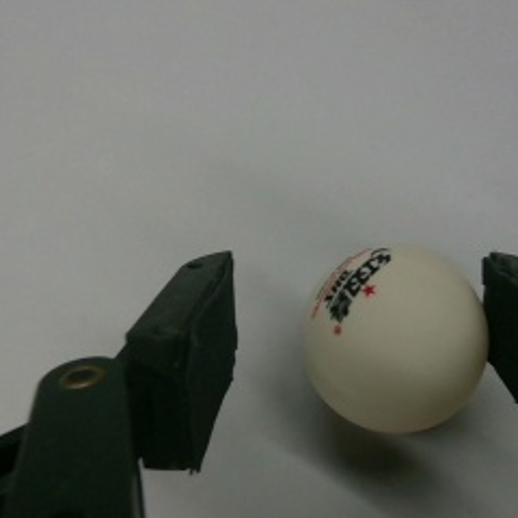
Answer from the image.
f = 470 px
The true width of the white ping-pong ball is 3.1 centimeters.
The photo places the white ping-pong ball at a depth of 8.7 centimeters.
